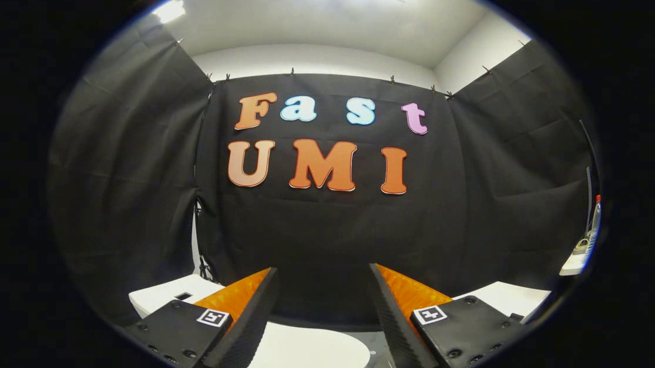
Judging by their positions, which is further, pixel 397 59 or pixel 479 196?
pixel 397 59

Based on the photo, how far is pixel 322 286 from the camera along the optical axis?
3.162 ft

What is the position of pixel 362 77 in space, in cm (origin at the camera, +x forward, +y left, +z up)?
(122.1, -26.4, 91.7)

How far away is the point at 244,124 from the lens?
114.6 centimetres

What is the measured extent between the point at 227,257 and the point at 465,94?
2224 millimetres

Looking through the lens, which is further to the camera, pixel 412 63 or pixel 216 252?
pixel 412 63

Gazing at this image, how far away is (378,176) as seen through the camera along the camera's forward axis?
1.063 meters

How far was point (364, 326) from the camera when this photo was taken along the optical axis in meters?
0.913

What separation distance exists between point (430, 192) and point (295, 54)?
2242 millimetres

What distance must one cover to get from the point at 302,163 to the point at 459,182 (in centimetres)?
100.4

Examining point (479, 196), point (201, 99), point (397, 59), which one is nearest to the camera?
point (479, 196)

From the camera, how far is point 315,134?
110.1cm

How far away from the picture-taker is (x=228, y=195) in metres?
1.067

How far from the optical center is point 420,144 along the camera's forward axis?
3.651 ft

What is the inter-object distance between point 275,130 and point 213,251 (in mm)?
1009

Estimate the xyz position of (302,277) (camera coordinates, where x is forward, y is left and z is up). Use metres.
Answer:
(0.974, 0.144, -0.616)

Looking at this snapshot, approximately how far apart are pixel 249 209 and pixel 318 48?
2.326m

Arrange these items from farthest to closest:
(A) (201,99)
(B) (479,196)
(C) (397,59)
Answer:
(C) (397,59), (A) (201,99), (B) (479,196)

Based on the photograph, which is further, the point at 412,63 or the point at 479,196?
the point at 412,63

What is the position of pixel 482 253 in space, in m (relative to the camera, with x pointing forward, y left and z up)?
(0.846, -0.995, -0.494)

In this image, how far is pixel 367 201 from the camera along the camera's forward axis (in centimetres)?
103.4

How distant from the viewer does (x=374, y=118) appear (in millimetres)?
1131

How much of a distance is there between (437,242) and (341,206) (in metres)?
0.661
